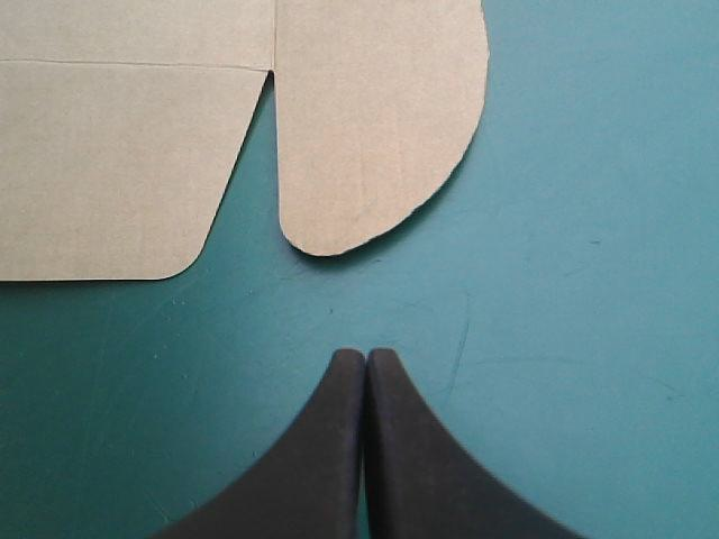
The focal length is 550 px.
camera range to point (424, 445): 82 millimeters
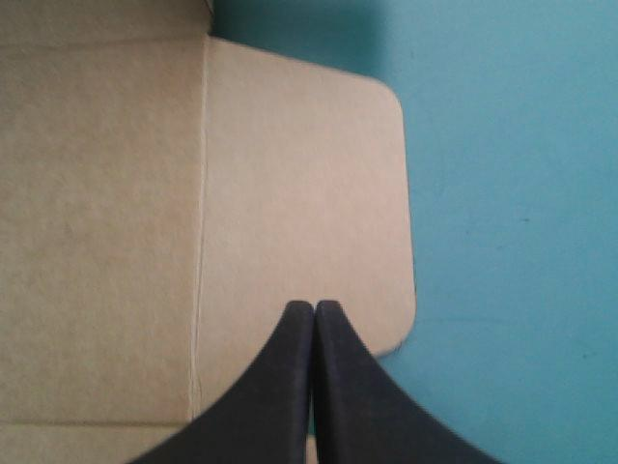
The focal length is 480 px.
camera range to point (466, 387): 208 millimeters
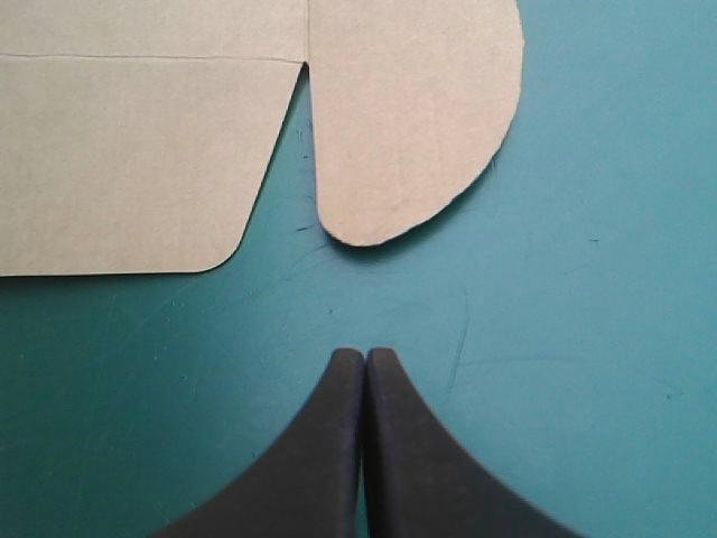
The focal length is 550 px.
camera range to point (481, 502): 67 millimeters
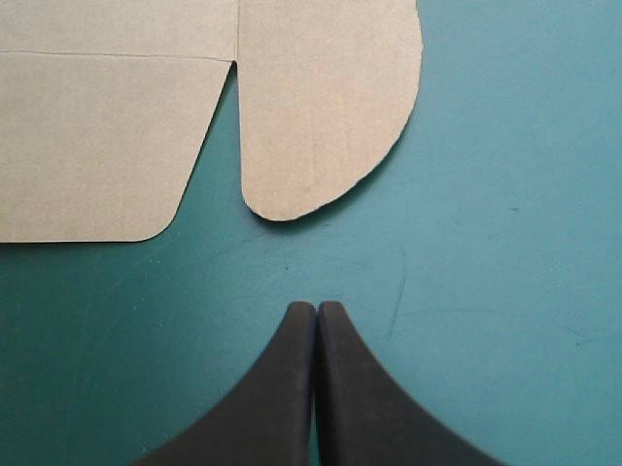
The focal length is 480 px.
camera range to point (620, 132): 198 millimeters
